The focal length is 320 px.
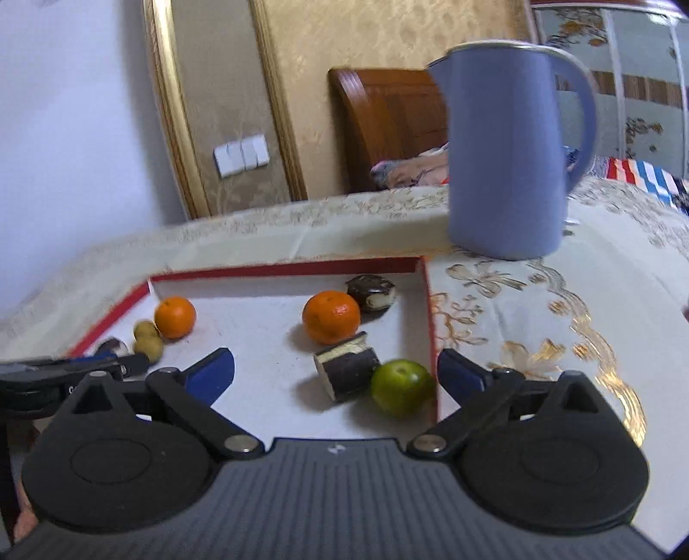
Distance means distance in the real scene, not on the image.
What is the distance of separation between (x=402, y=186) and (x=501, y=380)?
98.2 cm

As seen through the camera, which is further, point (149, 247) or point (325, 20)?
point (325, 20)

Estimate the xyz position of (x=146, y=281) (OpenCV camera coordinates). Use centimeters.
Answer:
(-22.5, 1.1, 33.8)

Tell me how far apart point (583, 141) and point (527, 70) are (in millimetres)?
122

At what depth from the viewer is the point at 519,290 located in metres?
0.254

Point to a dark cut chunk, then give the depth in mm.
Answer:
(347, 365), 180 mm

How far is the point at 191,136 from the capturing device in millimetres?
826

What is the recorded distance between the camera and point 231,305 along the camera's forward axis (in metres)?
0.317

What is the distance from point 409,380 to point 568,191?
301mm

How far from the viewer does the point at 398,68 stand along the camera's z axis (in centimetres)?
124.1

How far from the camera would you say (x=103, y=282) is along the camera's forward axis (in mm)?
457

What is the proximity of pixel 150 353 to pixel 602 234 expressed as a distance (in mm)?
521

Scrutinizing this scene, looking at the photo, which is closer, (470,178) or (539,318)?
(539,318)

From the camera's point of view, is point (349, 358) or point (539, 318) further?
point (539, 318)

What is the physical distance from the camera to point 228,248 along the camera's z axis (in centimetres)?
47.1

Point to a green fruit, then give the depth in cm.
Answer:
(401, 387), 15.9 cm

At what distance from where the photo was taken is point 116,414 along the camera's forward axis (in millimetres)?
56

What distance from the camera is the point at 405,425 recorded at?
0.546 feet

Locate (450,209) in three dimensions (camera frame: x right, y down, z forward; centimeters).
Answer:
(13.8, -7.6, 36.1)
